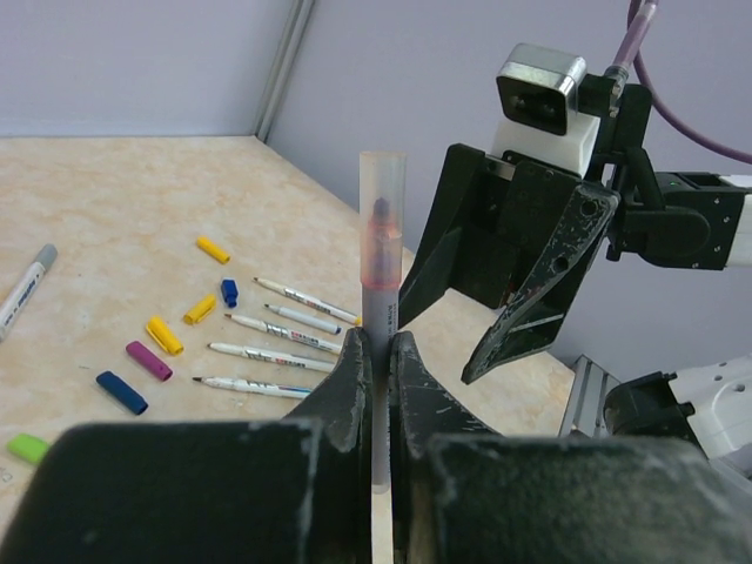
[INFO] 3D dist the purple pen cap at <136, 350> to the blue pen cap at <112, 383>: 4cm
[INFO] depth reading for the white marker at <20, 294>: 36cm
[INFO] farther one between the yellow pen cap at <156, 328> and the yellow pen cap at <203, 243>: The yellow pen cap at <203, 243>
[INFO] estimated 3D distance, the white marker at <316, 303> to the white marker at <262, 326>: 9cm
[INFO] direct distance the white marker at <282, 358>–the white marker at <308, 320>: 7cm
